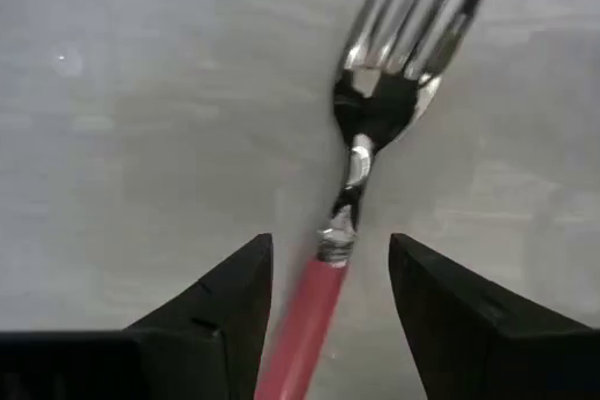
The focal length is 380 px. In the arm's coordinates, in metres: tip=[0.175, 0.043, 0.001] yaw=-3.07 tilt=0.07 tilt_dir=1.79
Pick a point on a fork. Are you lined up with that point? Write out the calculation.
Fork: pixel (355, 182)
Where the gripper would land: (338, 204)
Offset right in the picture: about 0.006 m
Offset up in the picture: about 0.009 m
Picture right, in the arm's axes = (cos(yaw), sin(yaw)) = (cos(-3.07), sin(-3.07)) = (-0.997, -0.072)
Picture up, in the arm's axes = (-sin(yaw), cos(yaw)) = (0.072, -0.997)
Move = offset right * picture right + offset up * picture up = 0.006 * (-0.997, -0.072) + 0.009 * (0.072, -0.997) = (-0.005, -0.009) m
Target = tip + move = (0.175, 0.043) + (-0.005, -0.009) = (0.170, 0.034) m
Distance to move = sqrt((-0.005)^2 + (-0.009)^2) = 0.010 m
Lined up (within 0.02 m)? 0.010 < 0.02, so yes
